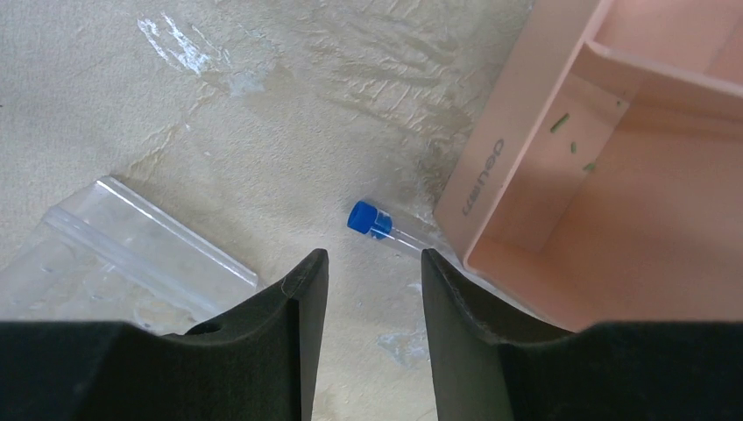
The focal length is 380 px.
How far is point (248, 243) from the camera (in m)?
0.171
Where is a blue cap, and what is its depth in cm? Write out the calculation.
Position in the image: (367, 218)
Endpoints: (351, 212), (390, 230)
Apparent span = sqrt((390 - 351)^2 + (230 - 212)^2) = 43 px
Actual span: about 1.8 cm
Depth = focal length * actual span / apparent span = 380 * 1.8 / 43 = 15.9 cm
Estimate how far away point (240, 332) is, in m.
0.069
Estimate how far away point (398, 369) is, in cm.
21.5
